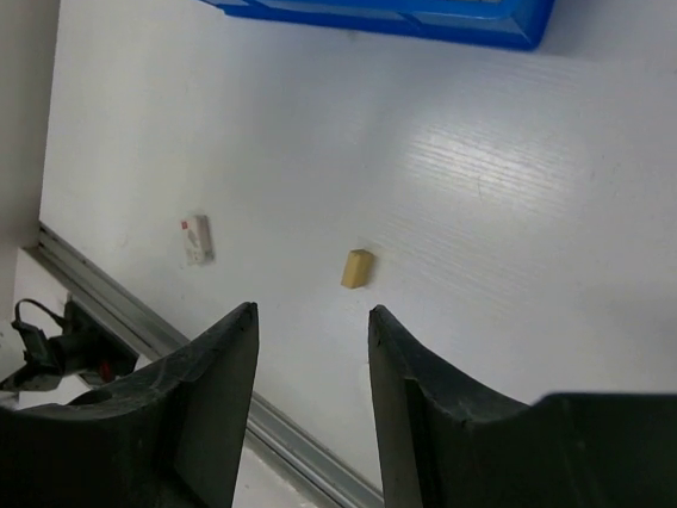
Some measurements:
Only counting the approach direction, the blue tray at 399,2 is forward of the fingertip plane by 9.2 in.
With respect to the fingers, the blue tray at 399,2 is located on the right.
